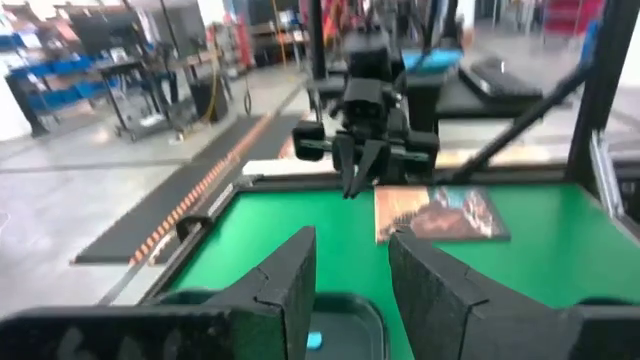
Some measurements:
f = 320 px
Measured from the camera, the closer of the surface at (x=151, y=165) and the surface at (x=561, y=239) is the surface at (x=561, y=239).
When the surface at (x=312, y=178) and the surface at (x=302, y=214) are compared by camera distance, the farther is the surface at (x=312, y=178).
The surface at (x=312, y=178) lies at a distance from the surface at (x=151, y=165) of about 3120 mm.
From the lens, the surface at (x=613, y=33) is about 513 mm away.
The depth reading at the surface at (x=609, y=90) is 548 mm.
